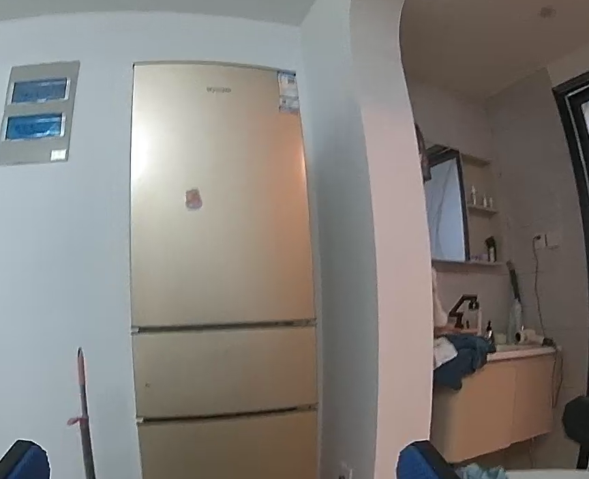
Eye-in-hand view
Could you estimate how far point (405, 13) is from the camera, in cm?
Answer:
175 cm.
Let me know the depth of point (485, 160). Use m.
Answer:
2.24 m.
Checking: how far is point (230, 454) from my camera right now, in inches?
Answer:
41 in.
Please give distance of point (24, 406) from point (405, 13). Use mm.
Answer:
2373 mm.
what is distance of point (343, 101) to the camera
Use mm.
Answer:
1627 mm.
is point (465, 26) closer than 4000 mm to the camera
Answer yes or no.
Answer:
Yes.
